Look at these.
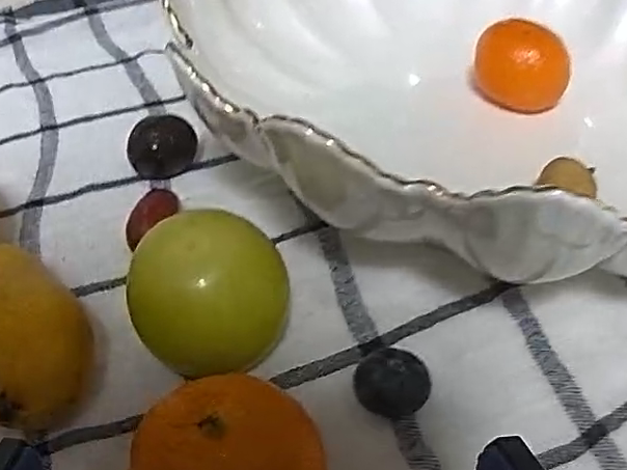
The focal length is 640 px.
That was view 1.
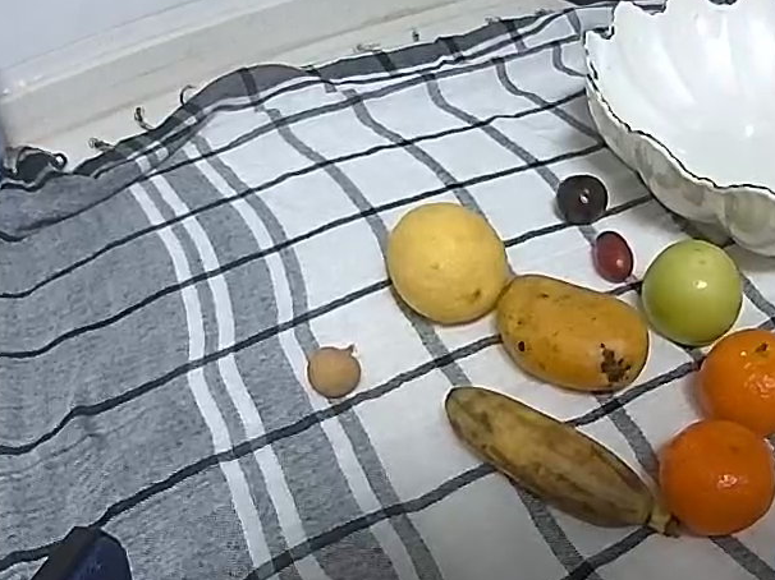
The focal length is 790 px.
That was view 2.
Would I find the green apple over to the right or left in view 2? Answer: right
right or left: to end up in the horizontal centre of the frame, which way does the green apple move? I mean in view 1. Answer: right
